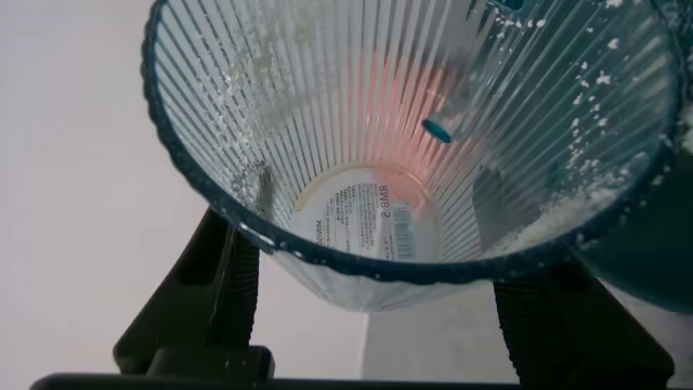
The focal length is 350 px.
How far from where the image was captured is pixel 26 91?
403 millimetres

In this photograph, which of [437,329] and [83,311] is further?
[83,311]

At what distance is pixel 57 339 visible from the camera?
1.779 ft

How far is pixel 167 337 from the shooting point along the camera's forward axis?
7.1 centimetres

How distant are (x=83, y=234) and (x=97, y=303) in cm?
12.3

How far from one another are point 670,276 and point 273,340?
0.669 m

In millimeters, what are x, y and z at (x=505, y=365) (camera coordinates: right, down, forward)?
(156, 162, 328)

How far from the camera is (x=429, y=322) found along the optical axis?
474 mm

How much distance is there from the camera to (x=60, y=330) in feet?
1.763

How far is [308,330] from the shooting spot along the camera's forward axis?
0.701 m

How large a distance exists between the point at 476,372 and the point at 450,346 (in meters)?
0.051

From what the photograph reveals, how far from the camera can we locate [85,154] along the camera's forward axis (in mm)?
446

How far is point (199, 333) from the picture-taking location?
7.1 centimetres

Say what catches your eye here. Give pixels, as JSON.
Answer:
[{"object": "cup", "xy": [401, 141]}]

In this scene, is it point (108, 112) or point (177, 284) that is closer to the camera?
point (177, 284)

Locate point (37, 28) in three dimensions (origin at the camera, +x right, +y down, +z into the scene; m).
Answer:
(-0.332, -0.181, 0.380)

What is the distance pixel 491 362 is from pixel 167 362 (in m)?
0.367

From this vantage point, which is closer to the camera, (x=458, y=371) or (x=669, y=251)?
(x=669, y=251)
